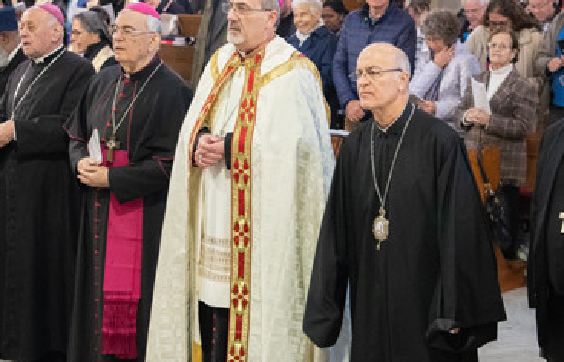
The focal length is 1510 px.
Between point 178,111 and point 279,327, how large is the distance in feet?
4.09

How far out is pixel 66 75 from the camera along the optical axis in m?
7.09

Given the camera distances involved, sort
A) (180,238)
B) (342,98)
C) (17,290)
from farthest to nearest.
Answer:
(342,98) → (17,290) → (180,238)

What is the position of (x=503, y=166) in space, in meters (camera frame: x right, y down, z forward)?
(1.23, -0.08, 8.48)

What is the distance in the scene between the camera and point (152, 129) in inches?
251

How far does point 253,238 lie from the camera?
5712mm

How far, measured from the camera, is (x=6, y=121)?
704 centimetres

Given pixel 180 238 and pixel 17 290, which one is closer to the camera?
pixel 180 238

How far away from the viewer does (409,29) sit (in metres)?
9.14

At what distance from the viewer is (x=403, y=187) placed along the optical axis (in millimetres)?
5165

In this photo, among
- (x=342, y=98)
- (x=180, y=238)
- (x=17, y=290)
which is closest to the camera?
(x=180, y=238)

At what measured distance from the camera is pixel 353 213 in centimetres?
532

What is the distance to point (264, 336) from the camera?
563cm

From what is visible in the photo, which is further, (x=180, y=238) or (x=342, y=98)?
(x=342, y=98)

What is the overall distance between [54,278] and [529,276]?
2.65 metres

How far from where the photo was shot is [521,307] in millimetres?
8605

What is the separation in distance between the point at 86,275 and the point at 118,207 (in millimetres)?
363

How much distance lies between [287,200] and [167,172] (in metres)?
0.81

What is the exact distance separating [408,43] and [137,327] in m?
3.42

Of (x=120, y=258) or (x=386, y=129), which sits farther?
(x=120, y=258)

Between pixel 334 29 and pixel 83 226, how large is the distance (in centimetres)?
465

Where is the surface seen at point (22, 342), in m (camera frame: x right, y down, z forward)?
(-1.21, 0.75, 6.94)

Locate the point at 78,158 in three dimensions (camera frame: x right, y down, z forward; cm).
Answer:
(-90, -10, 661)
